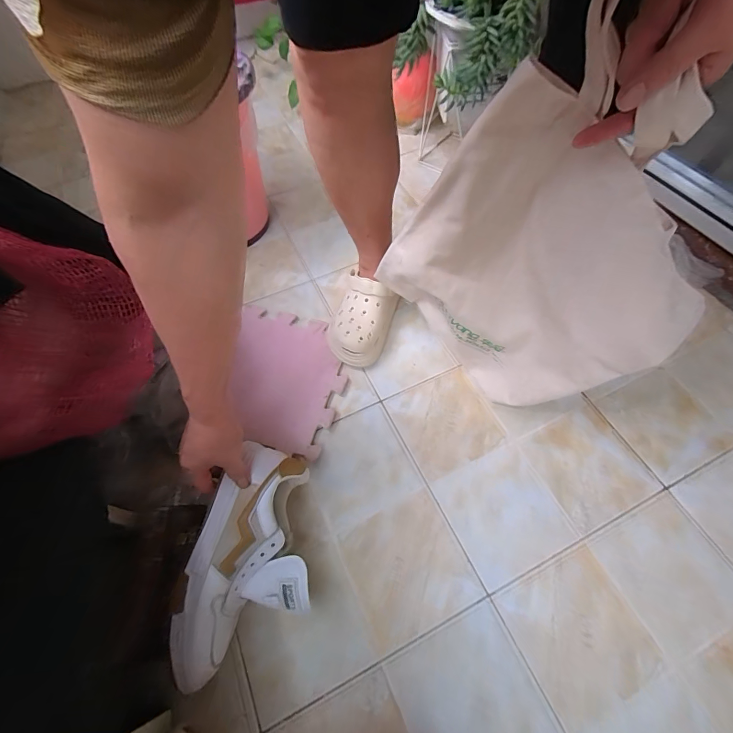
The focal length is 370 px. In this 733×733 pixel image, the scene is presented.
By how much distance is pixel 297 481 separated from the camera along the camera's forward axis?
1.669 feet

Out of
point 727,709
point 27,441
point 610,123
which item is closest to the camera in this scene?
point 610,123

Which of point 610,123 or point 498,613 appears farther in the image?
point 498,613

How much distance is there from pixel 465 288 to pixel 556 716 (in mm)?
488

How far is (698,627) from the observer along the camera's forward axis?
0.423 meters

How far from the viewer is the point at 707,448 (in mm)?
525

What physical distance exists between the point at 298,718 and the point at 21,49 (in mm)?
1724

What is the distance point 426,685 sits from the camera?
421mm

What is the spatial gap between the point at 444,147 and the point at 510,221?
648 millimetres

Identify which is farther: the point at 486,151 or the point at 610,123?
the point at 486,151

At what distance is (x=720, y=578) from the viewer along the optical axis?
446mm

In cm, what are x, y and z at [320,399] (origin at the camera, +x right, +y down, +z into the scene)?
(-7.3, 5.2, 59.2)

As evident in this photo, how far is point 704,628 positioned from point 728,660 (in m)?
0.034

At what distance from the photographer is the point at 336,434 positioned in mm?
566

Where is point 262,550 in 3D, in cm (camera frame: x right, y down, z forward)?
(-12.0, 21.2, 43.0)

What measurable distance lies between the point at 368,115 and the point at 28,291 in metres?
0.365

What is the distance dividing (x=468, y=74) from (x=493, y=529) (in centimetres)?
74.9

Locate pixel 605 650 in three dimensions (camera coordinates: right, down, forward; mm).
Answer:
(271, 322, 424)

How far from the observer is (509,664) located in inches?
16.58

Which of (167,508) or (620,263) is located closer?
(620,263)

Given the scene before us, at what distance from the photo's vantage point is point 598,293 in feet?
1.269

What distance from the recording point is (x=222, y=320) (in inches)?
11.88

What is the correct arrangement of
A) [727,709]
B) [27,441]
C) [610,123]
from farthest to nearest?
[727,709]
[27,441]
[610,123]
